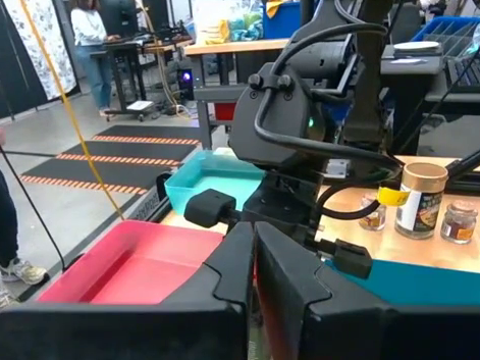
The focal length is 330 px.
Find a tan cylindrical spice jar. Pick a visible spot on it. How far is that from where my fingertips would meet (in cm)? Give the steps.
Where the fingertips would meet: at (251, 241), depth: about 11.0 cm
Tan cylindrical spice jar: at (425, 175), depth: about 48.2 cm
Ahead = object depth - fingertip depth = 48.2 - 11.0 = 37.2 cm
Right of the fingertips: about 29.1 cm
Down from the fingertips: about -3.1 cm
Total distance = sqrt(ahead^2 + right^2 + down^2) = sqrt(37.2^2 + 29.1^2 + (-3.1)^2) = 47.3 cm
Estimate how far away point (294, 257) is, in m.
0.078
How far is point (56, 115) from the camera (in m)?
5.186
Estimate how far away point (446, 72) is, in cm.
114.8
